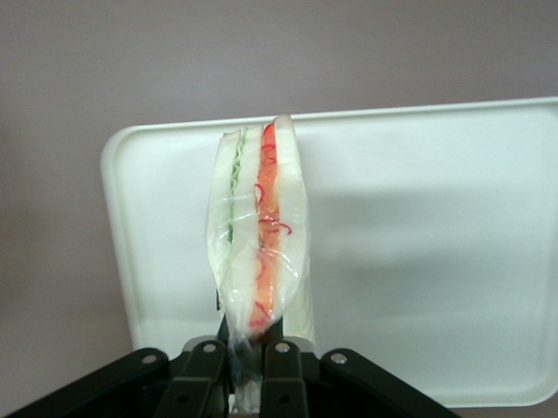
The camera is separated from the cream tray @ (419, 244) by 285 millimetres.
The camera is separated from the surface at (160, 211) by 287 millimetres.
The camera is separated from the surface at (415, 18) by 250 millimetres.
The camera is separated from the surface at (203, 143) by 273 millimetres.
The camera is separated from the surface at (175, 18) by 256 millimetres.
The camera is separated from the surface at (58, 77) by 269 millimetres.
